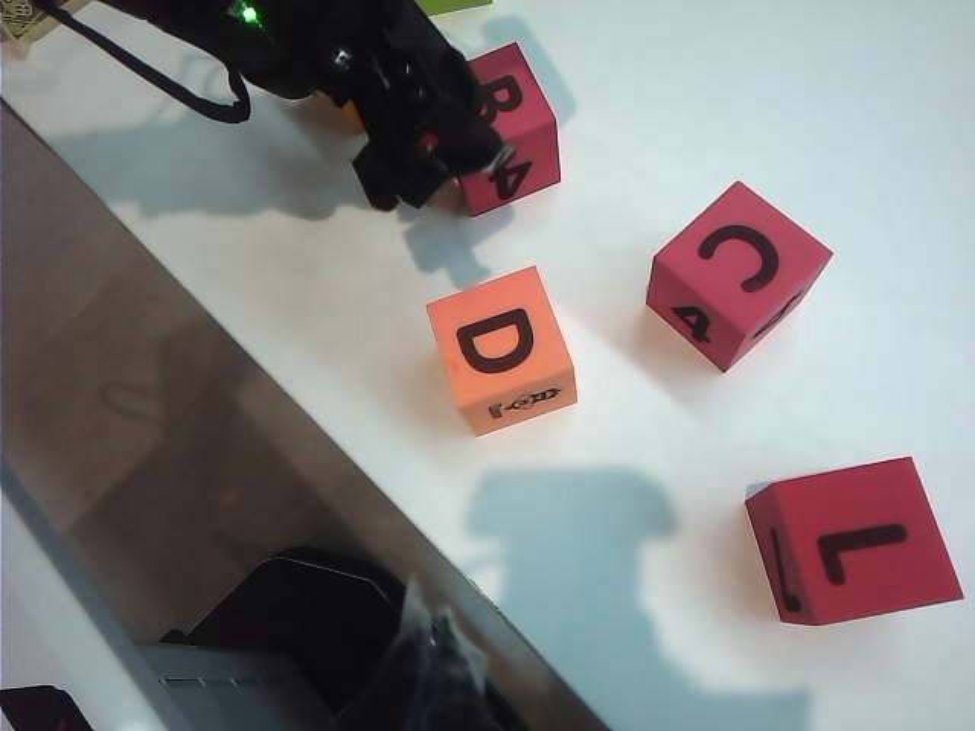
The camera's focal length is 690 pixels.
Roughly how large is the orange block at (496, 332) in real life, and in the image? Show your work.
Actual size ≈ 6.6 cm
Edge pixels: (479, 284), (526, 418)
Size in the image = √((526 − 479)² + (418 − 284)²) = 142 px
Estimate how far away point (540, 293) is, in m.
0.29
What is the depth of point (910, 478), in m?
0.25
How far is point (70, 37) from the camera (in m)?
0.45
